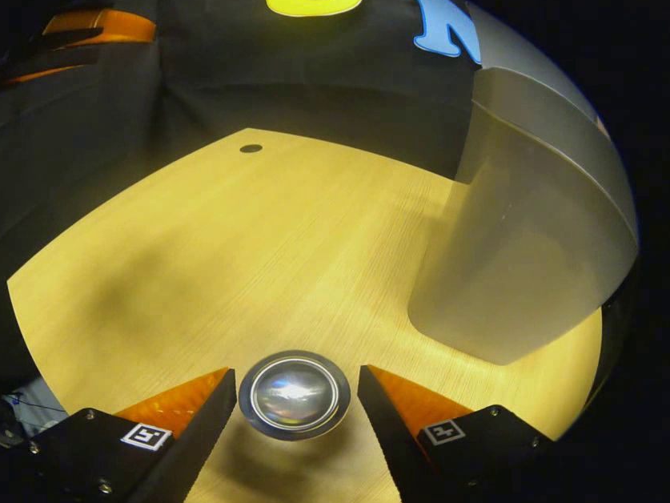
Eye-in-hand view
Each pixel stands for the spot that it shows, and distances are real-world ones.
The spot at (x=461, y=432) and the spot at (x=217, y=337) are 0.228 m apart.
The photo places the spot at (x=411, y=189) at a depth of 0.452 m.
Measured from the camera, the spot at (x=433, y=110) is 0.467 m away.
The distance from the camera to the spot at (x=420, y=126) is 0.507 m.
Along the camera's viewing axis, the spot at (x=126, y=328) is 0.203 m out.
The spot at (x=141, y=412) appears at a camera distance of 0.065 m.
